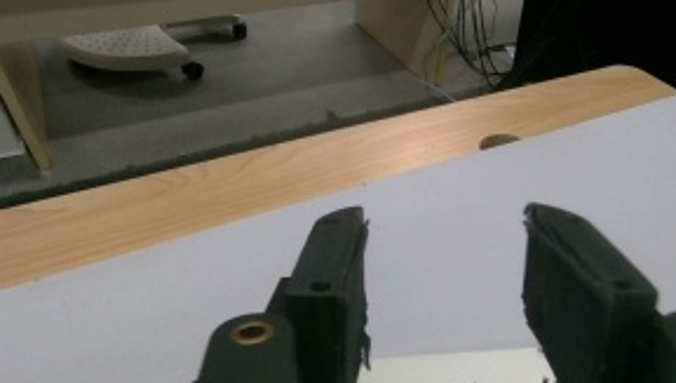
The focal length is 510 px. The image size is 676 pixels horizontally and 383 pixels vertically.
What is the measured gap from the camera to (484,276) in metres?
0.295

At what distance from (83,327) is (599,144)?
15.08 inches

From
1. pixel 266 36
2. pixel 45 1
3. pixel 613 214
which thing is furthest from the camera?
pixel 266 36

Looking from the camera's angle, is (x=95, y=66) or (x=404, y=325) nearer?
(x=404, y=325)

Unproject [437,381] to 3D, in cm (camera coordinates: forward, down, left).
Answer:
(21.6, 8.4, -4.4)

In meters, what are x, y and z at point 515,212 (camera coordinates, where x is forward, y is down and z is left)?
(0.338, 0.014, -0.121)

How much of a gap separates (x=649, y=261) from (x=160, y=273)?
0.297m

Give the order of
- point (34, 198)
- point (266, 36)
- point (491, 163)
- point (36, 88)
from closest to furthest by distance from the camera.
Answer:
point (491, 163), point (34, 198), point (36, 88), point (266, 36)

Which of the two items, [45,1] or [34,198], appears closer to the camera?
[45,1]

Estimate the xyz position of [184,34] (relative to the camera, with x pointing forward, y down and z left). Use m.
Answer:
(2.025, -0.591, 0.572)

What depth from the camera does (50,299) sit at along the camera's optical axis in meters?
0.287

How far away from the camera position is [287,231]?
325 mm

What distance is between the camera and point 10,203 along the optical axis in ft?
4.270

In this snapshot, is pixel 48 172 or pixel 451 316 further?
pixel 48 172

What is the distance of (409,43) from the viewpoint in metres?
1.799

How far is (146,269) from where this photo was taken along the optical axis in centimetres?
30.3

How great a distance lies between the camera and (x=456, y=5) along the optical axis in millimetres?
1604

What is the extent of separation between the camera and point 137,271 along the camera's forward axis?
302 mm

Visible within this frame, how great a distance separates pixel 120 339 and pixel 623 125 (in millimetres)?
412

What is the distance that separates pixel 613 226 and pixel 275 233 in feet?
0.737

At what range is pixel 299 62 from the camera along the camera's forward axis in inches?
74.26

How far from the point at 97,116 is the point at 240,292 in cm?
149.1
